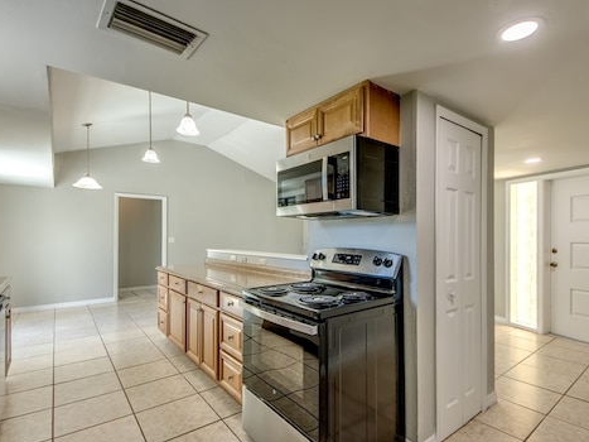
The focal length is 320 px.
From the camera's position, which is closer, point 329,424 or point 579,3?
point 579,3

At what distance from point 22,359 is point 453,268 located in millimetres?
4144

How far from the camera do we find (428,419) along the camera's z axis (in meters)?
1.81

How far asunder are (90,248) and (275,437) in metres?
5.33

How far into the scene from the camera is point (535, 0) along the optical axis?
112cm

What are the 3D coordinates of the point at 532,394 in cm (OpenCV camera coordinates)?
(194, 141, 245)

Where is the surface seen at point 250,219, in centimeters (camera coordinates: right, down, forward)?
(-101, -3, 747)

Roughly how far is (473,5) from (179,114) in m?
4.39

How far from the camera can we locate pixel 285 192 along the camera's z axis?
222cm

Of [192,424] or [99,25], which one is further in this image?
[192,424]

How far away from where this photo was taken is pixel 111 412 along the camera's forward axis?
90.7 inches

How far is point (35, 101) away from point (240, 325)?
1.95m

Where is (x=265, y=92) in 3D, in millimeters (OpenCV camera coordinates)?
(-167, -766, 1931)

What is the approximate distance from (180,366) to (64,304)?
145 inches

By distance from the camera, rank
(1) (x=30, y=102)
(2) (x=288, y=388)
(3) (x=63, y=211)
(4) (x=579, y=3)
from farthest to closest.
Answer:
(3) (x=63, y=211) → (1) (x=30, y=102) → (2) (x=288, y=388) → (4) (x=579, y=3)

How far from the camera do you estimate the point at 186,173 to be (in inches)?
262

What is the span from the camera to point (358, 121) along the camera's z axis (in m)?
1.77

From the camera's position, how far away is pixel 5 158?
3469mm

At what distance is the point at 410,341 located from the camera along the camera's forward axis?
71.0 inches

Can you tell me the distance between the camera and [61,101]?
3296 mm

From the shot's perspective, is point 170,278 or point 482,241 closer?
point 482,241

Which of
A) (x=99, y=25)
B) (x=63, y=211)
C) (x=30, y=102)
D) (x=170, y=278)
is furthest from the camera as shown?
(x=63, y=211)

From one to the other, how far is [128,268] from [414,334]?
6.99m
